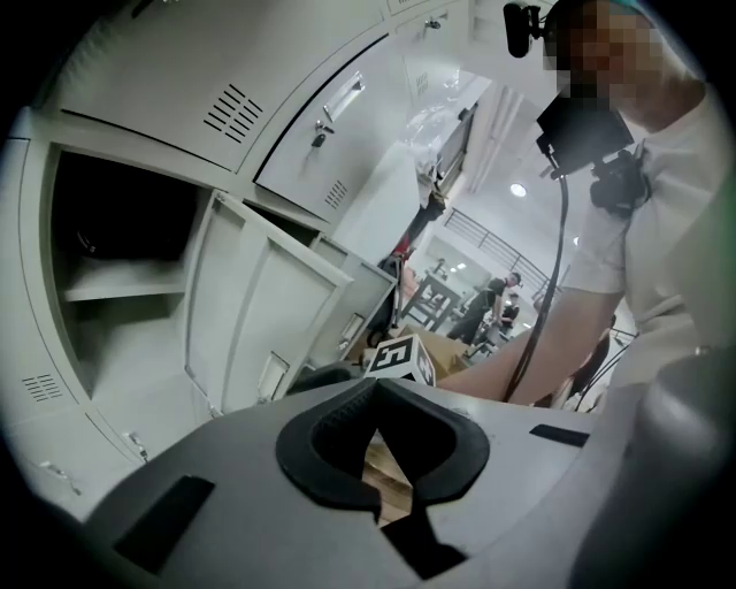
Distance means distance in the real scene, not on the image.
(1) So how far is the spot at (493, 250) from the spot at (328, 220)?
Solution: 649.4cm
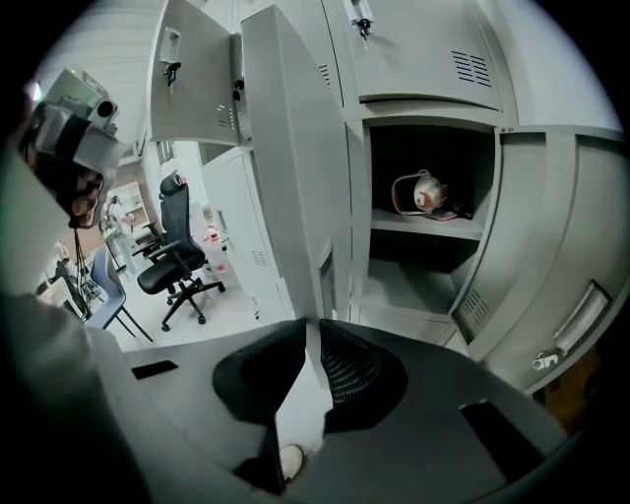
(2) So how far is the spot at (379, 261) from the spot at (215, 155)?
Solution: 78.3cm
